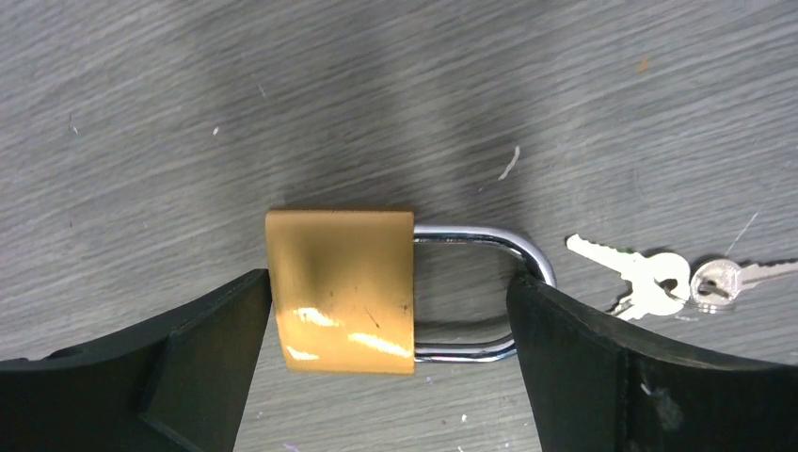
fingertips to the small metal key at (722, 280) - 11.7 centimetres
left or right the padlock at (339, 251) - left
